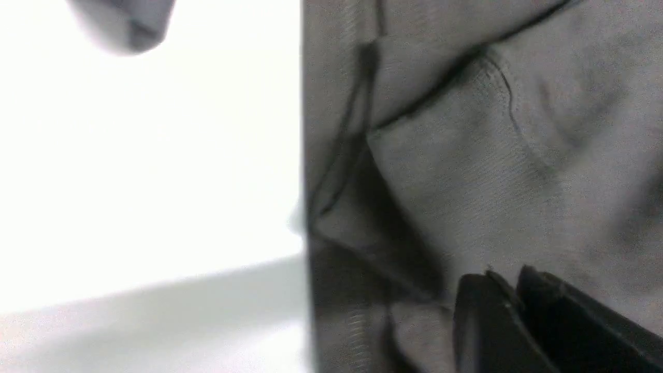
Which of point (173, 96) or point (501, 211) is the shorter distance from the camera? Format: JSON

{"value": "point (173, 96)"}

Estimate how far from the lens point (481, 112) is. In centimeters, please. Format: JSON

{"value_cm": 20}

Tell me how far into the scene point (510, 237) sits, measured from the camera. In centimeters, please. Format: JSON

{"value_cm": 21}

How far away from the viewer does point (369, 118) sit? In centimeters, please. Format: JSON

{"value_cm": 19}

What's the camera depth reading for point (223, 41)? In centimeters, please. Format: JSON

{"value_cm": 17}

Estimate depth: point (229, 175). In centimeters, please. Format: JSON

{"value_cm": 18}

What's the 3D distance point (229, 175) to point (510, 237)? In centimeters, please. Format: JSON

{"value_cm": 13}

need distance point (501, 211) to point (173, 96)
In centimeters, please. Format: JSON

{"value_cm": 15}

